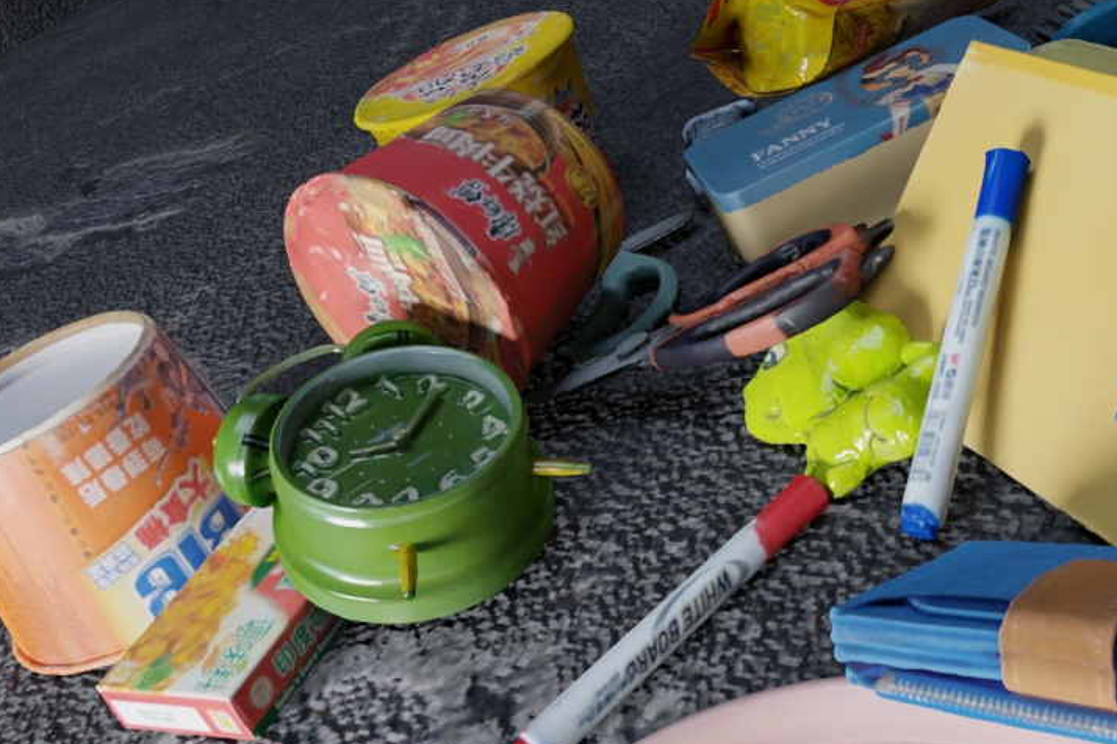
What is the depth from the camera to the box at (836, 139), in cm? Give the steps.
Edge pixels: (697, 196), (1029, 42)
True size across the line of sight ~ 18.1 cm
Size in pixels = sqrt((1029 - 697)**2 + (196 - 42)**2) = 366 px
Focal length ~ 1440 px
Depth = focal length * true size / size in pixels = 1440 * 18.1 / 366 = 71.2 cm
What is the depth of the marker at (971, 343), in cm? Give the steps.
Edge pixels: (1010, 148), (917, 538)
True size across the line of sight ~ 14.3 cm
Size in pixels = sqrt((1010 - 917)**2 + (538 - 148)**2) = 401 px
Depth = focal length * true size / size in pixels = 1440 * 14.3 / 401 = 51.4 cm
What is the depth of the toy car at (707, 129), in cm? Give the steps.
Edge pixels: (750, 99), (694, 194)
True size across the line of sight ~ 6.3 cm
Size in pixels = sqrt((750 - 694)**2 + (194 - 99)**2) = 110 px
Depth = focal length * true size / size in pixels = 1440 * 6.3 / 110 = 82.5 cm
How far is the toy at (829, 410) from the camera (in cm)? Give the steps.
Edge pixels: (935, 343), (826, 487)
True size across the line of sight ~ 7.1 cm
Size in pixels = sqrt((935 - 826)**2 + (487 - 343)**2) = 181 px
Depth = focal length * true size / size in pixels = 1440 * 7.1 / 181 = 56.5 cm
